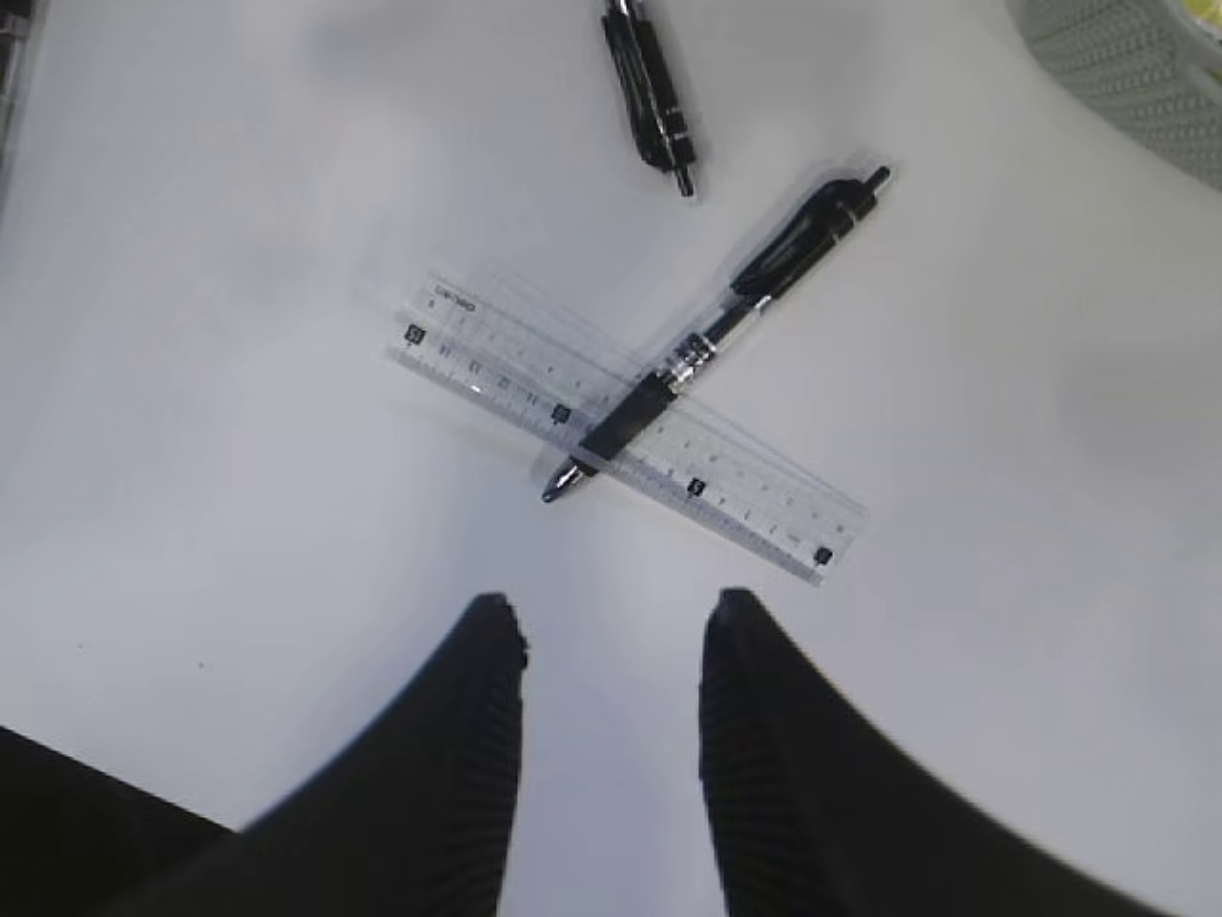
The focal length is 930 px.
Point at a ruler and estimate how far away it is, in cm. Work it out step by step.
Pixel: (537, 371)
Endpoints: (407, 300), (852, 538)
Span in the image = sqrt((852 - 407)^2 + (538 - 300)^2) = 505 px
Real span ≈ 16.2 cm
Distance = focal length * real span / span in the image = 930 * 16.2 / 505 = 29.8 cm
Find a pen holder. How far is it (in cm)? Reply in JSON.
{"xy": [1135, 58], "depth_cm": 22.4}
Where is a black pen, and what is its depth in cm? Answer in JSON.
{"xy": [829, 214], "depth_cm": 28.3}
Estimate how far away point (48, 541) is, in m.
0.306
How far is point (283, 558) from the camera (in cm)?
30.7
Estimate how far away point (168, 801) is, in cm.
32.0
